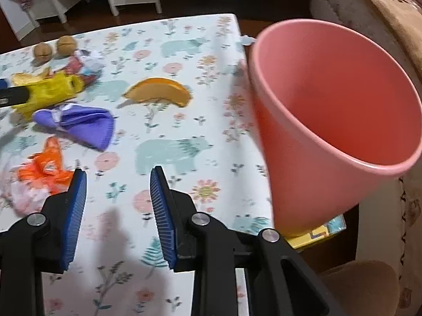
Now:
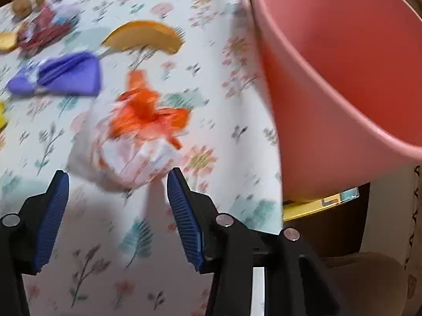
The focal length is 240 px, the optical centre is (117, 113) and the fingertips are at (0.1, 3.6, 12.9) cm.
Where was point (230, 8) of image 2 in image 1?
[230, 69]
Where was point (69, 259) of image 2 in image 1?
[94, 273]
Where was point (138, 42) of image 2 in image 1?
[153, 95]
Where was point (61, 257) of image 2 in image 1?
[86, 272]
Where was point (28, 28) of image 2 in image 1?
[56, 74]
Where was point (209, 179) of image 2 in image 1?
[214, 205]
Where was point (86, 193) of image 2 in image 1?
[110, 216]
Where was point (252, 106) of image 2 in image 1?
[247, 148]
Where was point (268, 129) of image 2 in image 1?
[260, 164]
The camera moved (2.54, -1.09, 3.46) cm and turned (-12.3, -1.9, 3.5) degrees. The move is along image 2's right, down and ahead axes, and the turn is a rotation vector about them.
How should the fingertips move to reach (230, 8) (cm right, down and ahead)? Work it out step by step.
Match in image 1: (230, 69)
Lens distortion: too large to triangulate
Depth ~ 18.7 cm
Right of the camera ~ 10.3 cm
Down from the camera ~ -9.6 cm
Offset = (right, down, depth) - fingertips = (10.3, -9.6, 18.7) - (0.1, 3.6, 12.9) = (10.2, -13.2, 5.8) cm
Would the fingertips close on that exact spot? no
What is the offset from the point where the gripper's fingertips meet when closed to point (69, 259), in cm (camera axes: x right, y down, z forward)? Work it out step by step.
Match in image 1: (94, 273)
Lens distortion: too large to triangulate
Depth ~ 13.2 cm
Right of the camera ~ -3.1 cm
Down from the camera ~ 9.5 cm
Offset = (right, down, depth) - fingertips = (-3.1, 9.5, 13.2) - (0.1, 3.6, 12.9) = (-3.2, 5.9, 0.3) cm
Would the fingertips close on that exact spot? no
